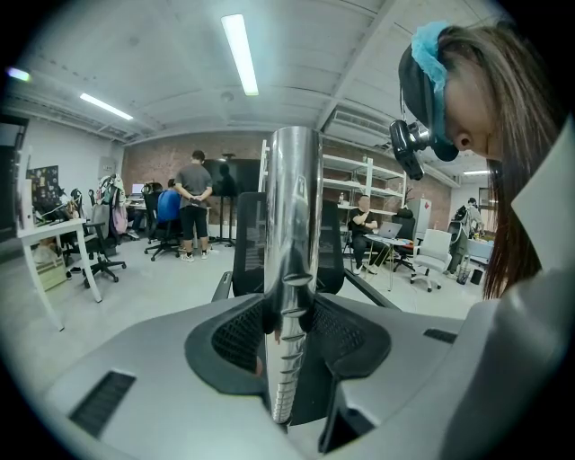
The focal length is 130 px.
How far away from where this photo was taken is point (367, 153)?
2923 mm

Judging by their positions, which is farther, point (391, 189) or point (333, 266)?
point (391, 189)

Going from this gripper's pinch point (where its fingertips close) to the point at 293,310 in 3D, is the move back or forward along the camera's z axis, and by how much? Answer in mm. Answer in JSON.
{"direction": "back", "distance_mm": 28}

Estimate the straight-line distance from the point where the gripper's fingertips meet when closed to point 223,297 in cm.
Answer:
34.4

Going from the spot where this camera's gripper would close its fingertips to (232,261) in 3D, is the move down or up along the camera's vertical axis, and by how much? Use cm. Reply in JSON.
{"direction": "down", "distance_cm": 49.5}

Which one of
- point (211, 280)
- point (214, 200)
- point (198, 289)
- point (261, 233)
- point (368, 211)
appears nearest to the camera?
point (261, 233)

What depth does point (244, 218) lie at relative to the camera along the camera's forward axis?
54.9 centimetres

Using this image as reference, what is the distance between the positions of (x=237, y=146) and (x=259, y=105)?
100.9 centimetres

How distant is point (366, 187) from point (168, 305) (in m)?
3.35

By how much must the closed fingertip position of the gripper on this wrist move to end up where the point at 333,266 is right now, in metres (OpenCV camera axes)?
(0.209, 0.124, 0.481)

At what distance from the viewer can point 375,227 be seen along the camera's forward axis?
2072 mm

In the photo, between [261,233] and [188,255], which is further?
[188,255]

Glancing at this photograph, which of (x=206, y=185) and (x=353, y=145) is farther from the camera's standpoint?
(x=353, y=145)

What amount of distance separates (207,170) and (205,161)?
0.20 metres

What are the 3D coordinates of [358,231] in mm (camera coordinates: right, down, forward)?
(1180, 61, 2055)

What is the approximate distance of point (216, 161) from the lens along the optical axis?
7.671 feet

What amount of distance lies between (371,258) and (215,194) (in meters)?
3.10

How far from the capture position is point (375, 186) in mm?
3039

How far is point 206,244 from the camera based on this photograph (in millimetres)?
1997

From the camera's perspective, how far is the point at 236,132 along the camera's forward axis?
2679 millimetres

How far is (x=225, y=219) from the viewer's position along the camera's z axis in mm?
2805

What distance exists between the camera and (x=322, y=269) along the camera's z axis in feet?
1.94

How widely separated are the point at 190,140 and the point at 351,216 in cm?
399.9

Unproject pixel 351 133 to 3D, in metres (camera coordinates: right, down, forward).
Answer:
(1.408, -2.028, 2.419)

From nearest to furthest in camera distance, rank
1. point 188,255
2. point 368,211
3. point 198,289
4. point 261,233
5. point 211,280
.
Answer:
point 261,233 < point 198,289 < point 211,280 < point 188,255 < point 368,211

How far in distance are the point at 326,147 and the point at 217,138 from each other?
255.5 cm

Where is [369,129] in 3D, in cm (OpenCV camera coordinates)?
(169.4, -198.8, 215.5)
